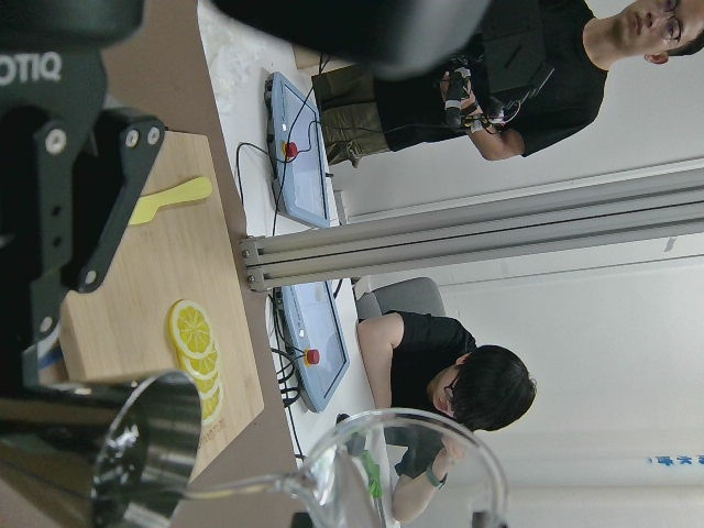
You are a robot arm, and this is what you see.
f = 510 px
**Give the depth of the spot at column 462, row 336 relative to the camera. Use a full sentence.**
Along the camera's viewing axis, the spot at column 462, row 336 is 1439 millimeters out.

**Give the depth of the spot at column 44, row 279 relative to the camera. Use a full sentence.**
Along the camera's viewing axis, the spot at column 44, row 279 is 130 millimeters out.

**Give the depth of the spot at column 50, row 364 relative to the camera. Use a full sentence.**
Along the camera's viewing axis, the spot at column 50, row 364 is 366 millimeters out.

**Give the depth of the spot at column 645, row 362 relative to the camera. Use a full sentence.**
Along the camera's viewing axis, the spot at column 645, row 362 is 2391 millimeters out.

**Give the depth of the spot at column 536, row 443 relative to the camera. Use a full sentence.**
Along the camera's viewing axis, the spot at column 536, row 443 is 2634 millimeters out.

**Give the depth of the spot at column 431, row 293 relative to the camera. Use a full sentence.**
Along the camera's viewing axis, the spot at column 431, row 293 is 1966 millimeters out.

